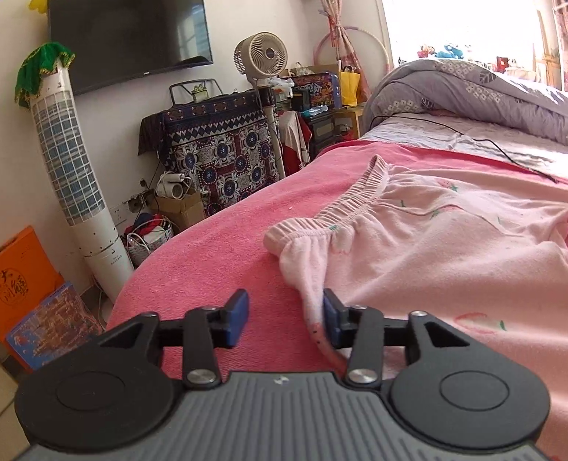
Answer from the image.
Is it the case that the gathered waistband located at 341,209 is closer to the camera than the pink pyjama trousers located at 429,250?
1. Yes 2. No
2. No
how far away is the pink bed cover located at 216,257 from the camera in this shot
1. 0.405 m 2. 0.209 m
2. 0.209 m
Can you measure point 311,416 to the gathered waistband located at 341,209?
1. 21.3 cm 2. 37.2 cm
1. 21.3 cm
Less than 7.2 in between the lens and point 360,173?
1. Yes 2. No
2. No
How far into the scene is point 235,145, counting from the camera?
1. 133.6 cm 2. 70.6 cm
1. 133.6 cm
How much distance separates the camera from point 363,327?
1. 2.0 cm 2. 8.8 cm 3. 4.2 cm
2. 8.8 cm
